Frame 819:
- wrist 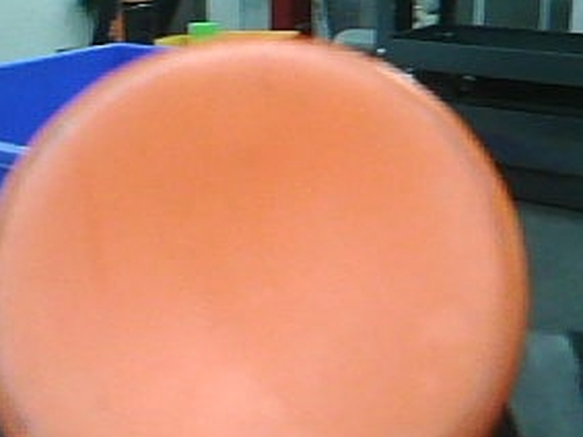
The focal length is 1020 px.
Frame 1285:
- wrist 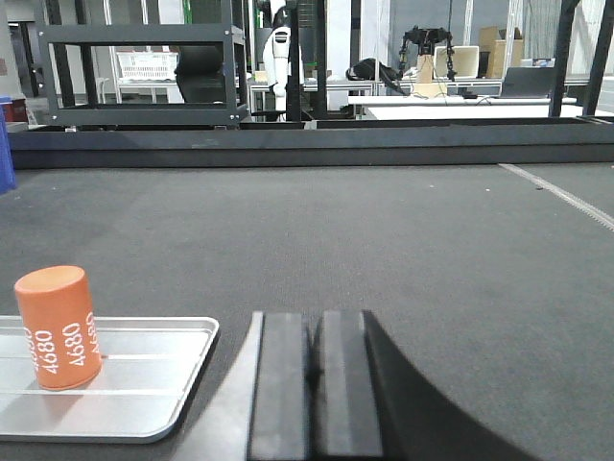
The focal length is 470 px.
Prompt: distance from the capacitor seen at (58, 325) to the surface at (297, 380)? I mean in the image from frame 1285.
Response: 12.2 in or so.

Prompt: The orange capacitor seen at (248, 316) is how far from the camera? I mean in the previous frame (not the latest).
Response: Roughly 3.5 in from the viewpoint.

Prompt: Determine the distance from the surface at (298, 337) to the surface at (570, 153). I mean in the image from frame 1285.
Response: 41.6 in or so.

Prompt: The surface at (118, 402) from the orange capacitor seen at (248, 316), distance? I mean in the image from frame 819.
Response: Approximately 0.5 in.

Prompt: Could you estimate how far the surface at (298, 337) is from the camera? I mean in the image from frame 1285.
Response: Looks like 3.8 in.

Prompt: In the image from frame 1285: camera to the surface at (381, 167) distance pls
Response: It's roughly 39.0 in from the lens.

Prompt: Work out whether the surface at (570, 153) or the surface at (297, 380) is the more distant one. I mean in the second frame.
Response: The farther one is the surface at (570, 153).

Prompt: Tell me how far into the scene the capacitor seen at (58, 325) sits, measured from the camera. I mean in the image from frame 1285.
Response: 13.3 in.

